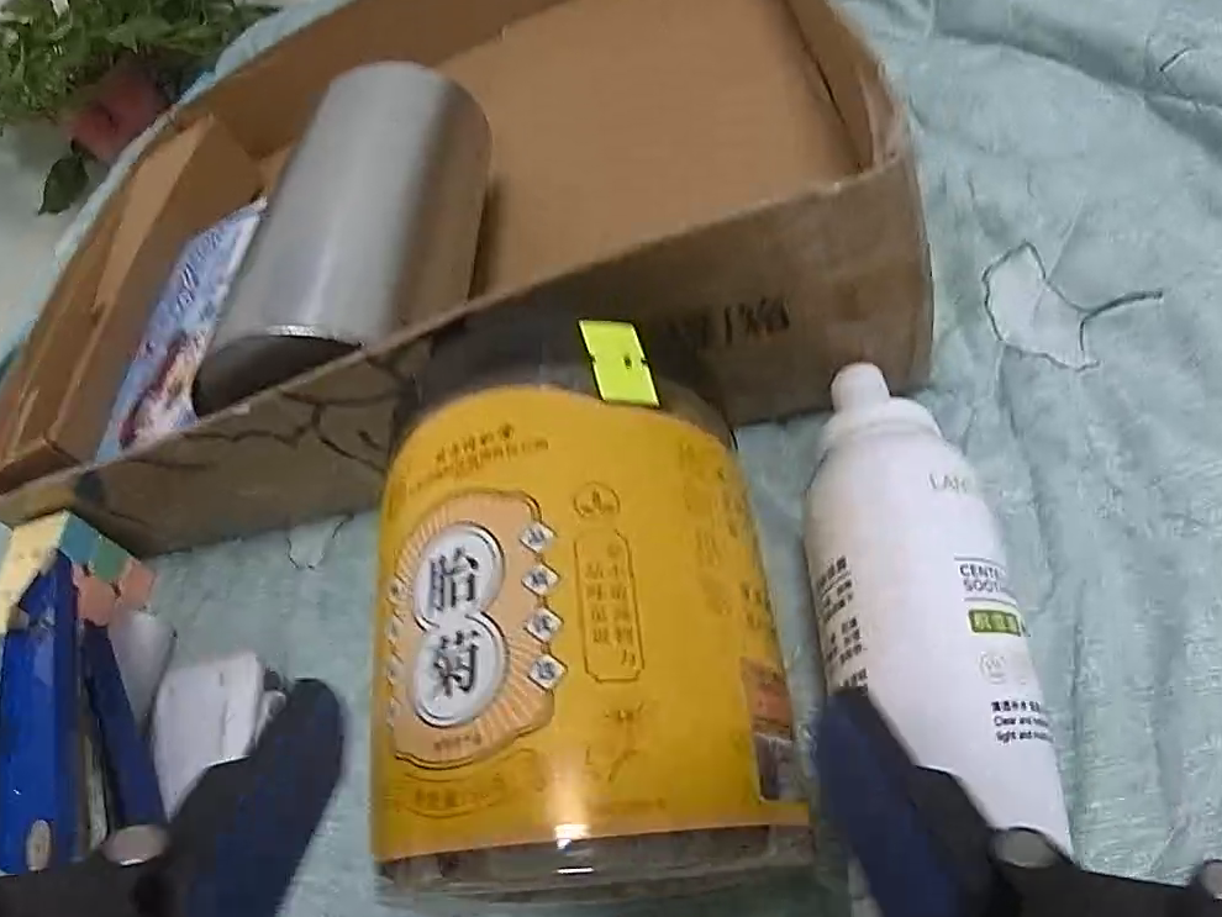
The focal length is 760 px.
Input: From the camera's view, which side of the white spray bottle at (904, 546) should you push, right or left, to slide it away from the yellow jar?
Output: left
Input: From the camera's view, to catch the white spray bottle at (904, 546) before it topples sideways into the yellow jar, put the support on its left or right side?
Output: left
